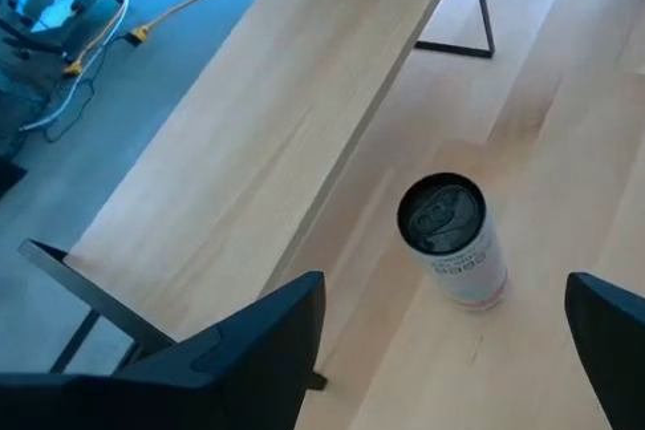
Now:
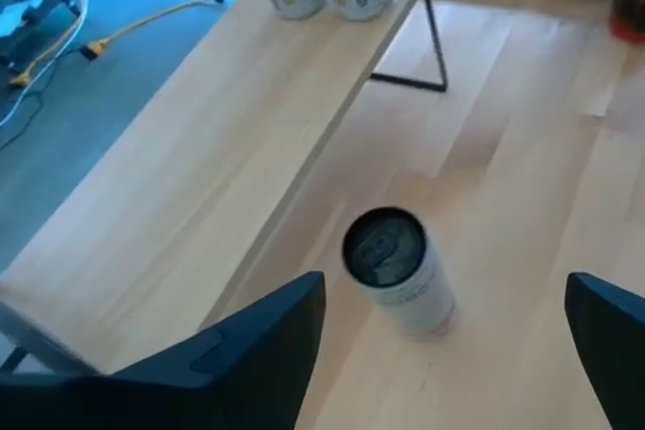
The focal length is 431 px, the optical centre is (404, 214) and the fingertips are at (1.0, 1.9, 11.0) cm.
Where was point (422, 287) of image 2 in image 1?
[479, 256]
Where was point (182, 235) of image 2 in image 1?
[236, 209]
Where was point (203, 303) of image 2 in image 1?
[260, 274]
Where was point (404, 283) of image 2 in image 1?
[459, 251]
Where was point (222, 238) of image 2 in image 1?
[275, 210]
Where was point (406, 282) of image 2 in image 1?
[462, 250]
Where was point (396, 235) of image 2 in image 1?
[452, 202]
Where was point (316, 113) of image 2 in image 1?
[364, 83]
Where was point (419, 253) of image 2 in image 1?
[477, 221]
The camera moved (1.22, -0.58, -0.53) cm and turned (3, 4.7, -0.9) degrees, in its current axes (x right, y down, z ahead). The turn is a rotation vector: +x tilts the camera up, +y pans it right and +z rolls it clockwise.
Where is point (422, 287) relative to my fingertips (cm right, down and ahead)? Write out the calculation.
In image 1: (479, 256)
Lens distortion: small
With the camera's turn undone = (479, 256) rotated by (-3, -4.7, 0.9) degrees = (443, 279)
Shift in x = 443 - 422 = 21 px
Pixels from centre = 443 - 404 = 39 px
Depth = (focal length · move right - pixels from centre · move ahead) / shift = (431 · 1.22 - 39 · (-0.53)) / 21 = (525.82 - (-20.67)) / 21 = 546.49 / 21 = 26.0 cm
Right of the camera = (x - centre x) · depth / focal length = (422 - 404) · 26.0 / 431 = 1.1 cm
Down from the camera = (y - centre y) · depth / focal length = (287 - 214) · 26.0 / 431 = 4.4 cm
From the fingertips = (right, down, depth) - fingertips = (1.1, 4.4, 26.0) - (1.0, 1.9, 11.0) = (0.1, 2.5, 15.0) cm
Would closing now pinch that exact spot? no
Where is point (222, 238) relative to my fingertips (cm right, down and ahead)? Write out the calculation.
In image 1: (275, 210)
Lens distortion: small, but there's too little parallax to triangulate reliably
Estimated depth ≈ 30.6 cm
Right of the camera = (x - centre x) · depth / focal length = (222 - 404) · 30.6 / 431 = -12.9 cm
Down from the camera = (y - centre y) · depth / focal length = (238 - 214) · 30.6 / 431 = 1.7 cm
From the fingertips = (right, down, depth) - fingertips = (-12.9, 1.7, 30.6) - (1.0, 1.9, 11.0) = (-13.9, -0.2, 19.6) cm
Would closing now pinch that exact spot? no
